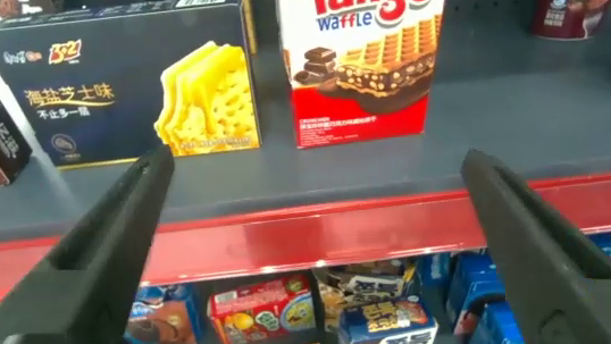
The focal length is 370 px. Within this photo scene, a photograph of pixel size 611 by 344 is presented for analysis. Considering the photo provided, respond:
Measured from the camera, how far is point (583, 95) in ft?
1.073

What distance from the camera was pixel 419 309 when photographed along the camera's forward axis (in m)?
0.462

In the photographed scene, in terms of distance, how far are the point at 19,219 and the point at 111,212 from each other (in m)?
0.221

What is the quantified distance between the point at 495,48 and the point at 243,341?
0.537m

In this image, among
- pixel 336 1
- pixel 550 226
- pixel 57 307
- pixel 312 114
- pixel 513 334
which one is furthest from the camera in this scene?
pixel 513 334

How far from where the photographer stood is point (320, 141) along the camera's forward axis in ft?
0.924

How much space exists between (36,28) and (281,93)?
0.192 metres

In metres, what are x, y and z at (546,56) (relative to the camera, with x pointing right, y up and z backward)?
(0.244, 0.117, -0.391)

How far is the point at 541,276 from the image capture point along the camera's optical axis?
0.279 feet

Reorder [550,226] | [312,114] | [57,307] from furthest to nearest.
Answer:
[312,114] > [550,226] > [57,307]

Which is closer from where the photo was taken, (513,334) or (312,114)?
(312,114)

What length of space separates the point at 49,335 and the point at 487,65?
414 mm

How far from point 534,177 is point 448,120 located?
0.254ft

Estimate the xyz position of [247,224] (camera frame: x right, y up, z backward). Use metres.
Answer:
(-0.037, -0.033, -0.234)

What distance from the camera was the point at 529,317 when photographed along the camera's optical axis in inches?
3.51

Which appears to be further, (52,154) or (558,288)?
(52,154)

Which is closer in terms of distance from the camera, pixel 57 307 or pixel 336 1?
pixel 57 307

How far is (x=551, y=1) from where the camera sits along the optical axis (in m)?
0.402

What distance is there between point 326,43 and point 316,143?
75 millimetres

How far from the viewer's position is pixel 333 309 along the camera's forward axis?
565mm

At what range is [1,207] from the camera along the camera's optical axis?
0.260 metres

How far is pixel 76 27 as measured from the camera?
0.726ft

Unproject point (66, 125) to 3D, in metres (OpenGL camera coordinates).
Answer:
(-0.172, 0.034, -0.261)
